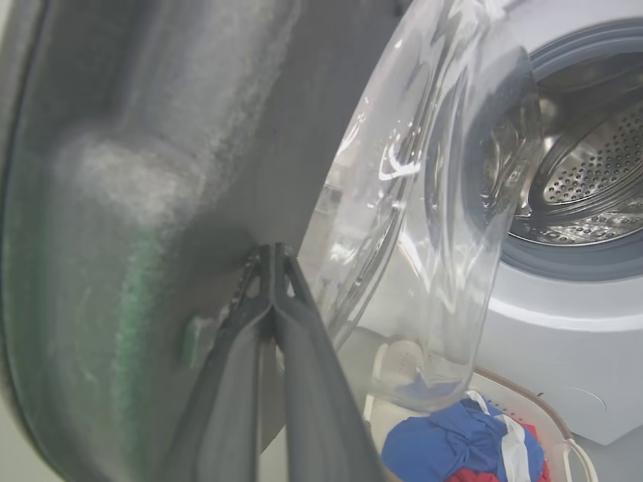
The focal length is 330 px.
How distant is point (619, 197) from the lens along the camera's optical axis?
0.73 m

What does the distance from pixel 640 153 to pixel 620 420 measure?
0.51 metres

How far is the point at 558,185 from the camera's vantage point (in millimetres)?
791

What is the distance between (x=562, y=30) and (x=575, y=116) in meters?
0.42

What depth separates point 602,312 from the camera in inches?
20.78

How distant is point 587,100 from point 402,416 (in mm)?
724

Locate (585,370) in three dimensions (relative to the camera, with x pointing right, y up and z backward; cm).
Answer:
(43.5, -21.4, -57.1)

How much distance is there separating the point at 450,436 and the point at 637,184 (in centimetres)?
63.6

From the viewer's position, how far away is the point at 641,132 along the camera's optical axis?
66.4cm

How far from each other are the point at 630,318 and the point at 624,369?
0.318ft

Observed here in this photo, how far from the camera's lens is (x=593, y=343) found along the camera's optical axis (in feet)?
1.77

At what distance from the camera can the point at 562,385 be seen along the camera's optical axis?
1.973ft

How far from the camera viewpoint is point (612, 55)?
372 mm

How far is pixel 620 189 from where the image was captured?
2.372 feet

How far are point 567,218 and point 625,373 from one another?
1.193ft

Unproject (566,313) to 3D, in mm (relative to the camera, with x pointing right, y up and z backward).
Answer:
(385, -115, -549)

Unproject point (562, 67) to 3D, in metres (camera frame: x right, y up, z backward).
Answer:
(0.285, 0.205, -0.397)

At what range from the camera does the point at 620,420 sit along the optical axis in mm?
599
